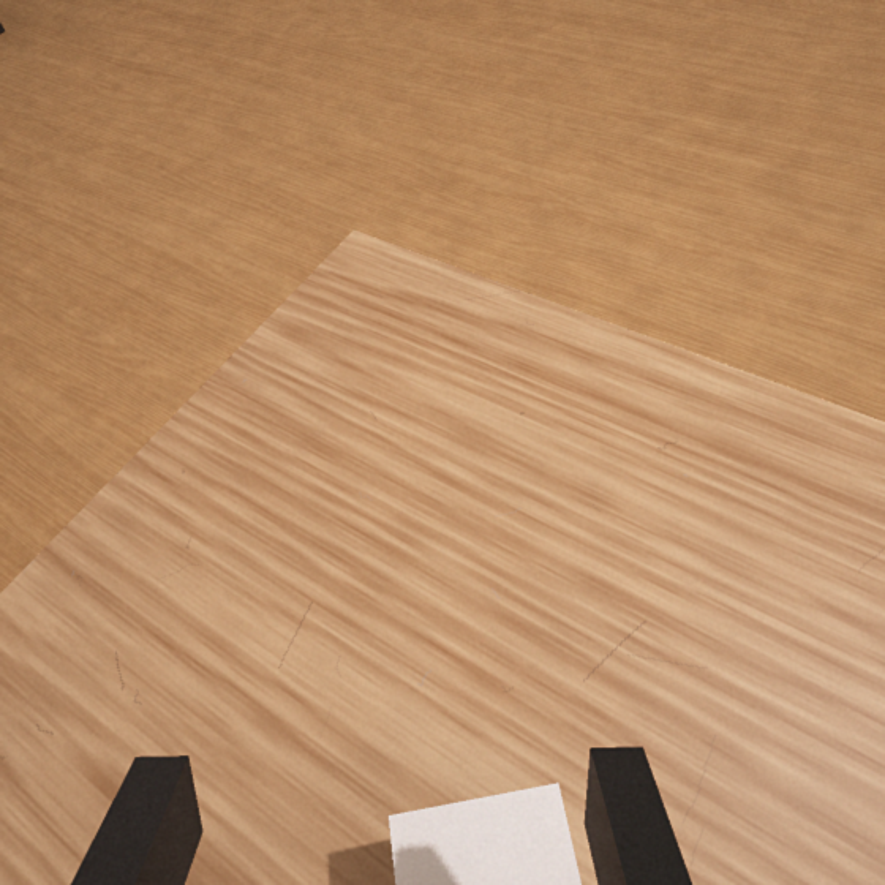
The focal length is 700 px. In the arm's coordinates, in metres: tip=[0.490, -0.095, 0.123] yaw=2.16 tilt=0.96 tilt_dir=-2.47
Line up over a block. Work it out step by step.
Block: at (487, 841)
Going straight down, the gripper lands at: (446, 825)
Error right in the picture ≈ 0.012 m
Error up in the picture ≈ -0.004 m
Picture right, in the arm's axes = (cos(yaw), sin(yaw)) = (cos(2.16), sin(2.16)) = (-0.556, 0.831)
Picture up, in the arm's axes = (-sin(yaw), cos(yaw)) = (-0.831, -0.556)
Move = error right × picture right + error up × picture up = 0.012 × (-0.556, 0.831) + (-0.004) × (-0.831, -0.556) = (-0.003, 0.012) m
Goal = tip + move = (0.490, -0.095) + (-0.003, 0.012) = (0.487, -0.083) m
Distance to move = √((-0.003)² + 0.012²) = 0.012 m
Lined up before moving (within 0.02 m)? 0.012 < 0.02, so yes
